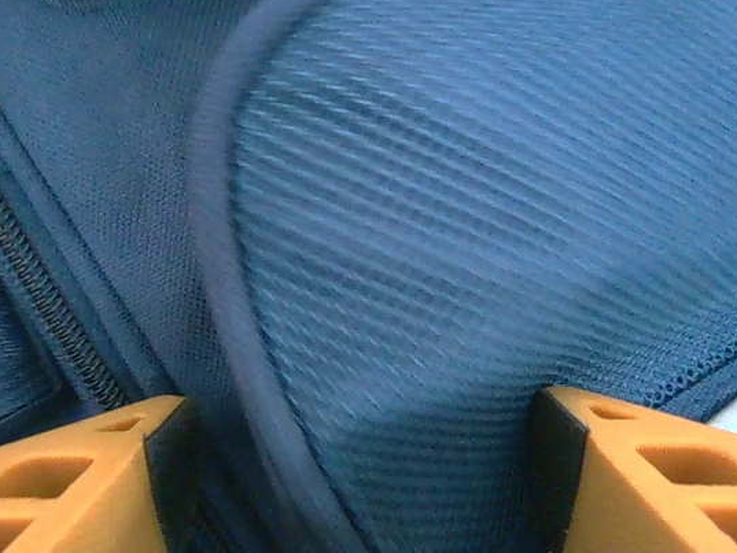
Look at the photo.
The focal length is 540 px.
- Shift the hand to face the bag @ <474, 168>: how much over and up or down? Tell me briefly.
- Just 1.8 cm to the right and 4.2 cm up.
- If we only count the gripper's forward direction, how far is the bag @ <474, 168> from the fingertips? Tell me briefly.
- Estimated 1.1 cm.
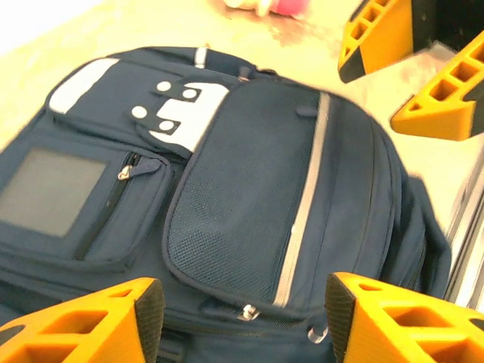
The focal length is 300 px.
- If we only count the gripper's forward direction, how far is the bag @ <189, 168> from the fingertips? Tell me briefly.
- Estimated 17.3 cm.
